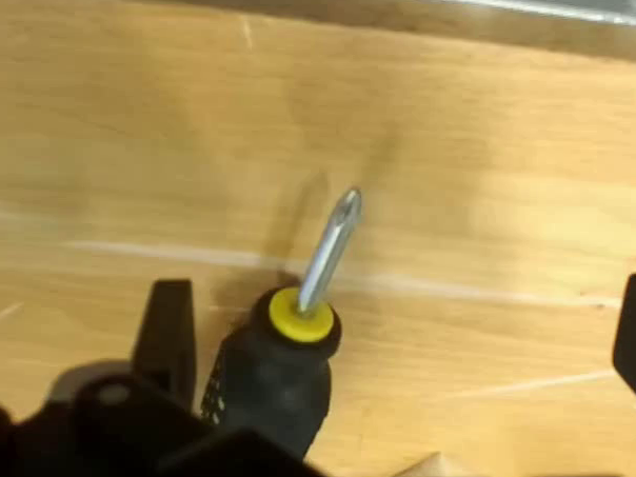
Would you say the screwdriver at (267, 382) is behind the surface at (450, 403), depth-wise, from the camera's view?
no
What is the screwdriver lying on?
A light wooden surface.
what's the real distance the surface at (357, 283) to the screwdriver at (267, 382)
(Unit: metres) A rough figure will do.
~0.04 m
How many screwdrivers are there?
There is one screwdriver.
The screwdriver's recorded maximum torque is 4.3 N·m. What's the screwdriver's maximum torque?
4.3 N·m
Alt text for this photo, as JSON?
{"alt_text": "A short screwdriver with a black handle and yellow collar on a scuffed wooden surface, with dark gripper parts at the edges."}
